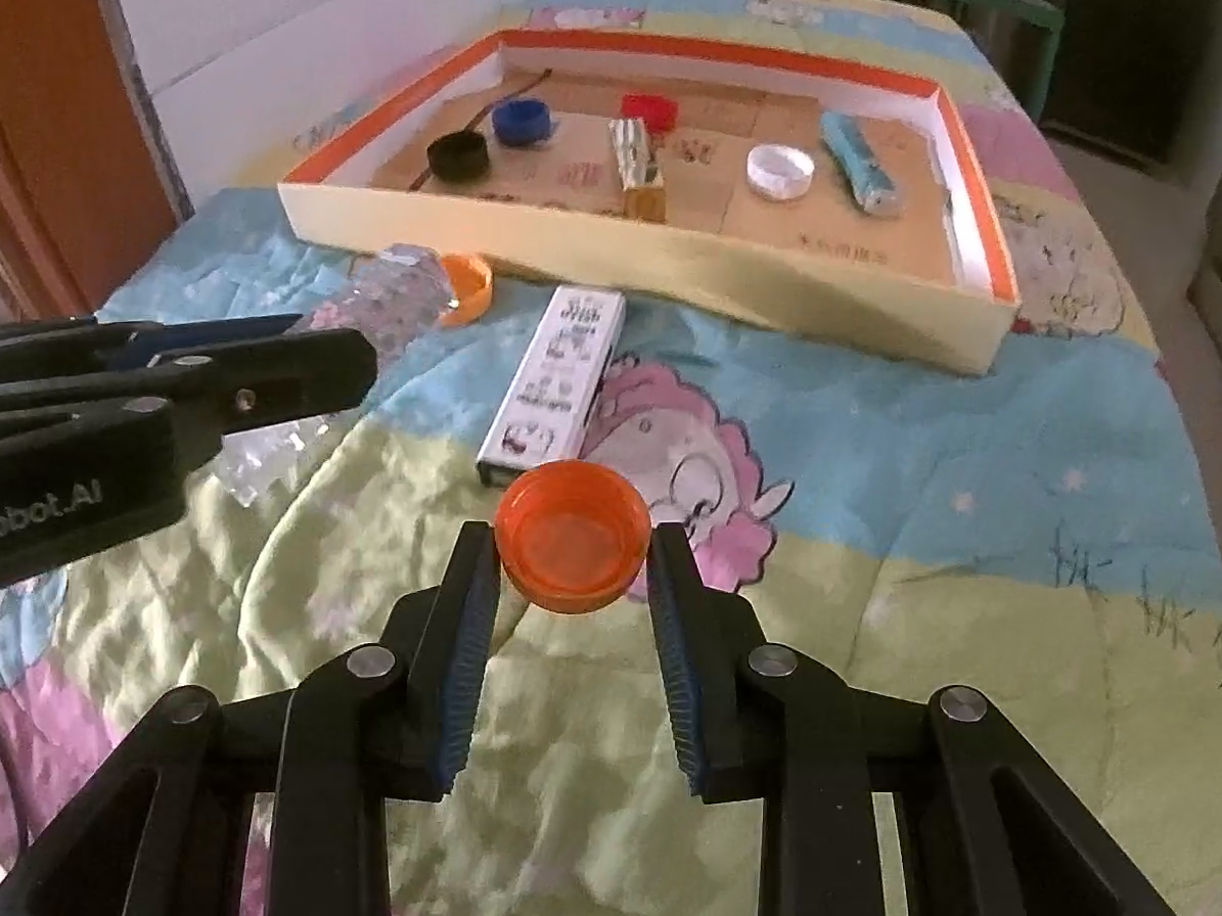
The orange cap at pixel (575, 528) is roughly 3.0 cm across.
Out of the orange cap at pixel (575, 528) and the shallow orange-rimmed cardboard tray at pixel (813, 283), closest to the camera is the orange cap.
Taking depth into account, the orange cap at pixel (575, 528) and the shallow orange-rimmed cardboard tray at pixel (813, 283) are 12.0 cm apart.
